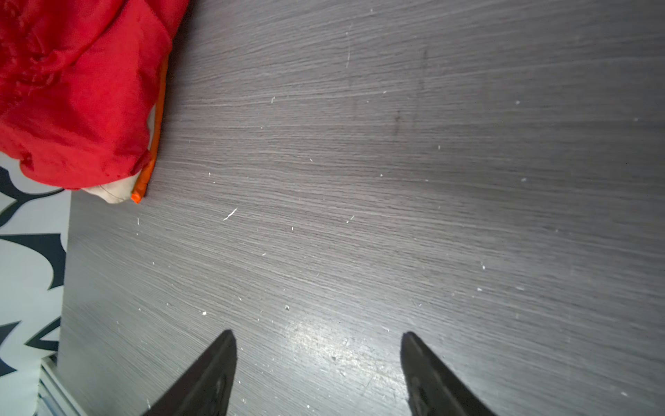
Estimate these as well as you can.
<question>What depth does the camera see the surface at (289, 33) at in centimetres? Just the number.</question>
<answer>22.8</answer>
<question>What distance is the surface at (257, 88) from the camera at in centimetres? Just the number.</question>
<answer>24.5</answer>
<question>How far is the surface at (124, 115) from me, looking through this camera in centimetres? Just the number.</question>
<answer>27.5</answer>
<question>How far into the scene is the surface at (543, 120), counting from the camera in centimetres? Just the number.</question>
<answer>14.2</answer>
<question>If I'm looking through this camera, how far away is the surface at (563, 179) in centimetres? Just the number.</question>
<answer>13.8</answer>
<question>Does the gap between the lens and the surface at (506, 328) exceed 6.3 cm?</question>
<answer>Yes.</answer>
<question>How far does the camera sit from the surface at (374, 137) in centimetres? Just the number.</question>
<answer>18.9</answer>
